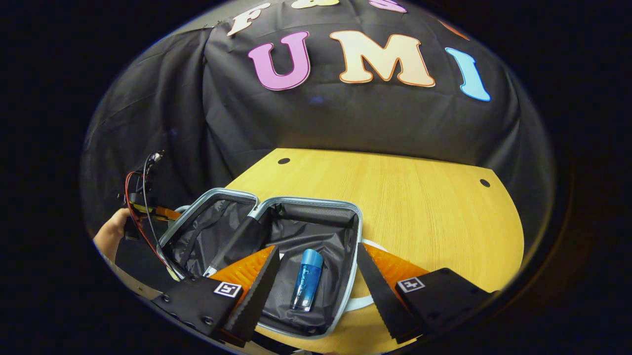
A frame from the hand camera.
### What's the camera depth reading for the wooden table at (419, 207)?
About 14.7 in.

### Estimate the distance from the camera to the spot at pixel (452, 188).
About 16.0 in.

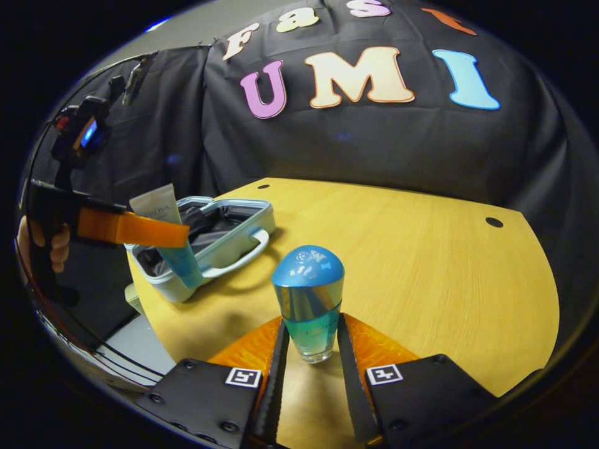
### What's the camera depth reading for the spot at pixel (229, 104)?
About 33.4 in.

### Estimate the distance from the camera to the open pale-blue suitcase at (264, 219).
About 17.6 in.

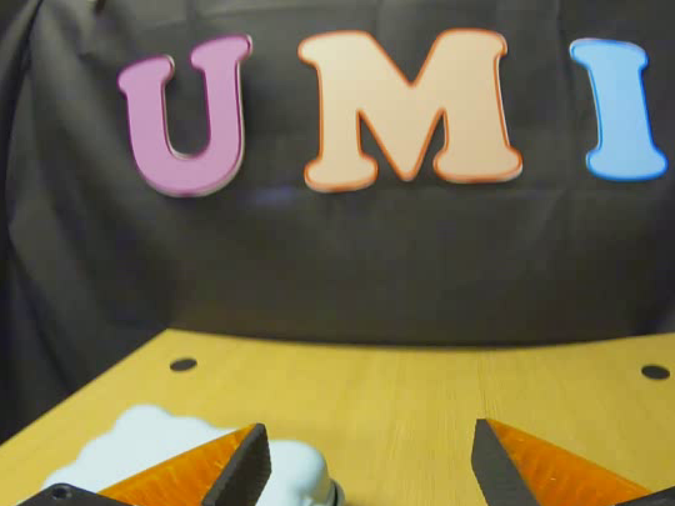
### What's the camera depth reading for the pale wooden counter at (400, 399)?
About 21.0 in.

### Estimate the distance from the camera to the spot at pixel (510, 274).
About 24.2 in.

